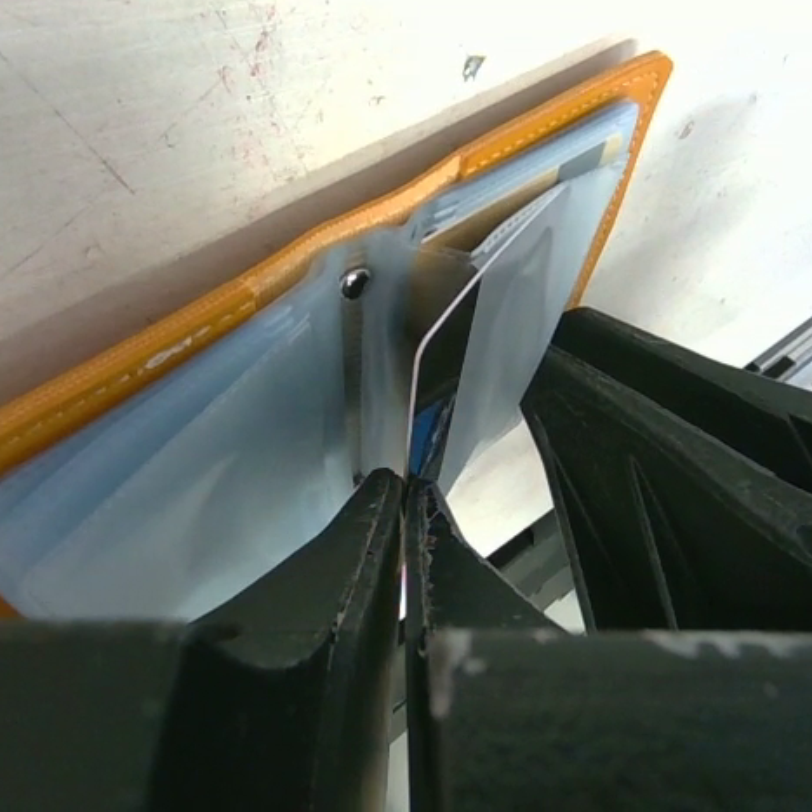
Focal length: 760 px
Determine whether the gripper is lined up with the thin pale credit card at (449, 317) to a tolerance of 2 cm.
Options: Yes | No
No
I'd like the distance from the camera to the thin pale credit card at (449, 317).
Options: 13 cm | 21 cm
13 cm
